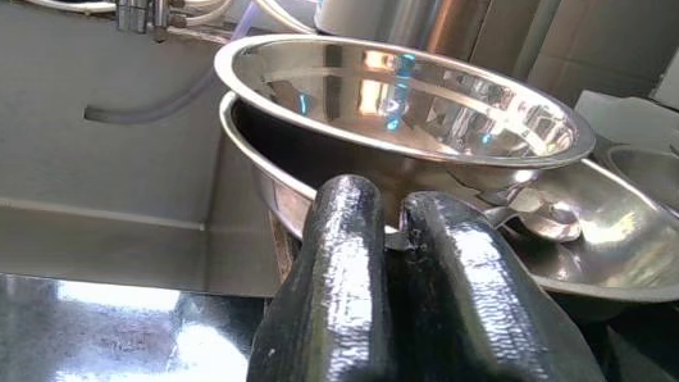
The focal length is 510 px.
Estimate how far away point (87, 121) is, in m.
0.534
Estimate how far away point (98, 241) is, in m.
0.535
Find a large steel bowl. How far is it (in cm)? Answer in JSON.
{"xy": [410, 105], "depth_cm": 24.6}
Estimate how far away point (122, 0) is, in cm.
37.8
